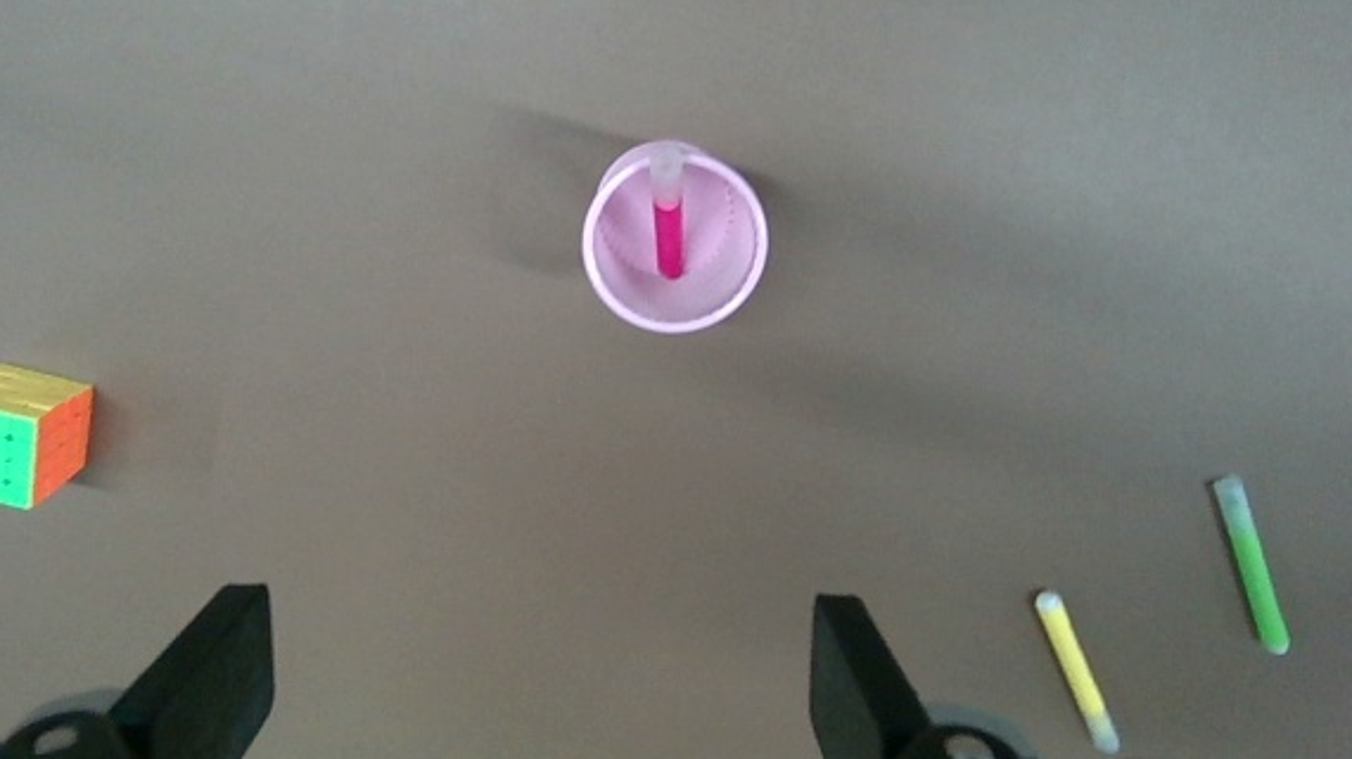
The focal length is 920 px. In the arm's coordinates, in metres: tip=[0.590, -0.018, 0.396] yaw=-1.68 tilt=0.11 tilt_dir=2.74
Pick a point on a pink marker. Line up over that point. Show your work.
Pink marker: pixel (670, 157)
Spot straight below the gripper: (603, 274)
Offset right in the picture ≈ 0.035 m
Offset up in the picture ≈ 0.073 m
Picture right, in the arm's axes = (cos(yaw), sin(yaw)) = (cos(-1.68), sin(-1.68)) = (-0.109, -0.994)
Picture up, in the arm's axes = (-sin(yaw), cos(yaw)) = (0.994, -0.109)
Move = offset right × picture right + offset up × picture up = 0.035 × (-0.109, -0.994) + 0.073 × (0.994, -0.109) = (0.069, -0.043) m
Target = tip + move = (0.590, -0.018) + (0.069, -0.043) = (0.659, -0.061) m
Distance to move = √(0.069² + (-0.043)²) = 0.081 m
Lined up before moving (within 0.02 m)? 0.081 ≥ 0.02, so no
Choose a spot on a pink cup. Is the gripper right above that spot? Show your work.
Pink cup: pixel (622, 290)
Spot straight below the gripper: (603, 274)
Offset right in the picture ≈ 0.012 m
Offset up in the picture ≈ 0.001 m
Picture right, in the arm's axes = (cos(yaw), sin(yaw)) = (cos(-1.68), sin(-1.68)) = (-0.109, -0.994)
Picture up, in the arm's axes = (-sin(yaw), cos(yaw)) = (0.994, -0.109)
Move = offset right × picture right + offset up × picture up = 0.012 × (-0.109, -0.994) + 0.001 × (0.994, -0.109) = (0.000, -0.012) m
Target = tip + move = (0.590, -0.018) + (0.000, -0.012) = (0.590, -0.030) m
Distance to move = √(0.000² + (-0.012)²) = 0.012 m
Lined up (within 0.02 m)? 0.012 < 0.02, so yes
